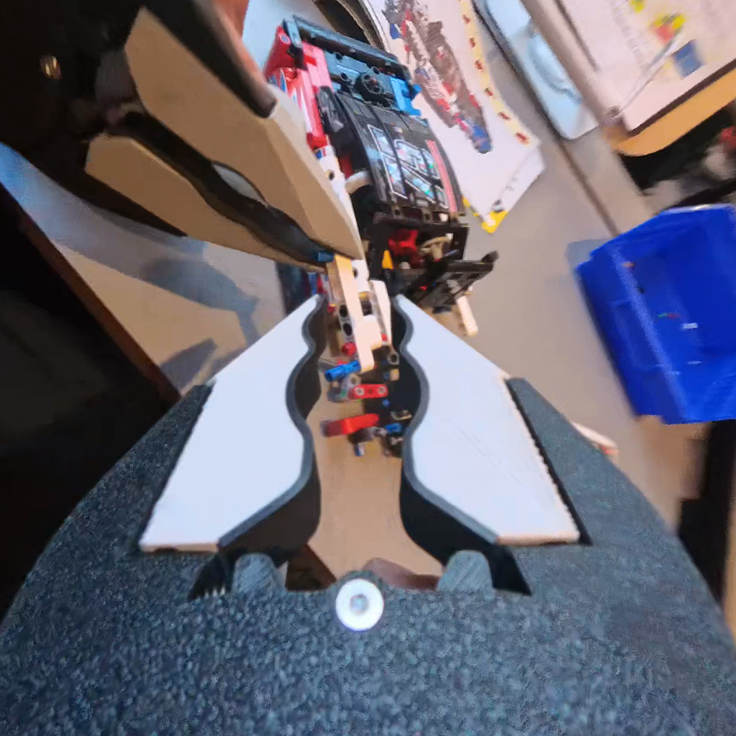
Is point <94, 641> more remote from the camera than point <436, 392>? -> no
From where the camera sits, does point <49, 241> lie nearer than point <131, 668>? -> no
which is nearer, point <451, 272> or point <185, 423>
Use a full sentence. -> Comparing point <451, 272> and point <185, 423>, the smaller distance from the camera belongs to point <185, 423>.
